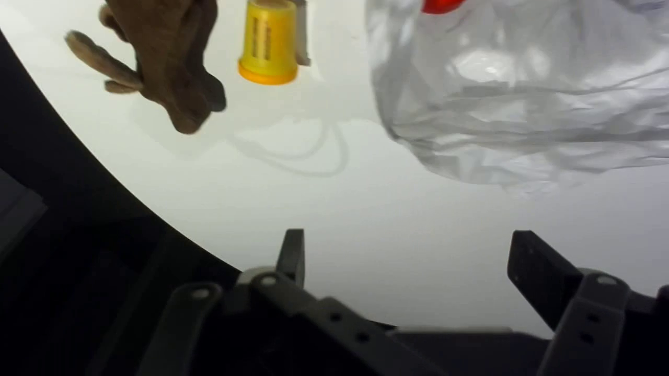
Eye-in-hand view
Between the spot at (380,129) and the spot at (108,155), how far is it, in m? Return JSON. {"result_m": 0.349}
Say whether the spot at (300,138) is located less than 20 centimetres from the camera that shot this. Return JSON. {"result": false}
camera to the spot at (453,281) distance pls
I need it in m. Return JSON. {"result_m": 0.587}
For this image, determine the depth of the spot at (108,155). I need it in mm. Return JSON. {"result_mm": 489}
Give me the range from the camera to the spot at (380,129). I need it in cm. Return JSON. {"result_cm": 39.1}
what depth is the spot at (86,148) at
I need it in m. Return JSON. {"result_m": 0.484}
